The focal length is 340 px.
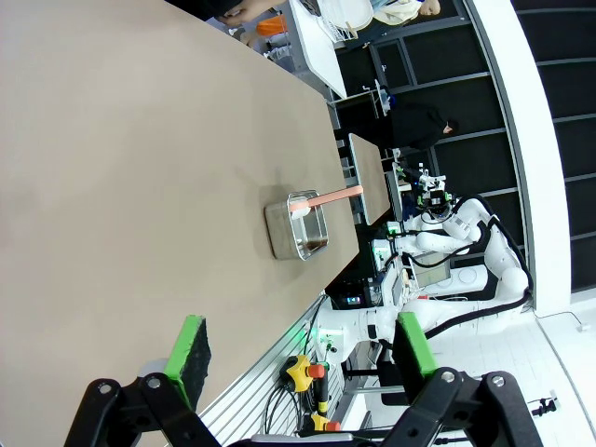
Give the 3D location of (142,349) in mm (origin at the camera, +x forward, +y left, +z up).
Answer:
(319, 164, -128)

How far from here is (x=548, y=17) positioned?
315.9 centimetres

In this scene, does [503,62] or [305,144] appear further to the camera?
[503,62]

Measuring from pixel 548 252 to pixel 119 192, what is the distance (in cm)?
514.8

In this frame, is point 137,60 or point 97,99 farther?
point 137,60

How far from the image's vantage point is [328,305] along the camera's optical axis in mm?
1167

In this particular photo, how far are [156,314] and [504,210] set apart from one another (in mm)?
4993

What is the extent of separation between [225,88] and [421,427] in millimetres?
598

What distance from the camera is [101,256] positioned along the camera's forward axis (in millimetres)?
295

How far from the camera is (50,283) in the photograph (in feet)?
0.777

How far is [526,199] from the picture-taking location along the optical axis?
390.3cm

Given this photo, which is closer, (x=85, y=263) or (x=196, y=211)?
(x=85, y=263)

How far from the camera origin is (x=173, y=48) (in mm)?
440

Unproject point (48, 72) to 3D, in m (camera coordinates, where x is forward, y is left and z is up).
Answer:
(0.247, 0.249, 0.157)

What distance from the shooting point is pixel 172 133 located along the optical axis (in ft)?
1.379

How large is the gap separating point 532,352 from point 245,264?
4.088 meters

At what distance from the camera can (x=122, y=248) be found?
32.1 centimetres
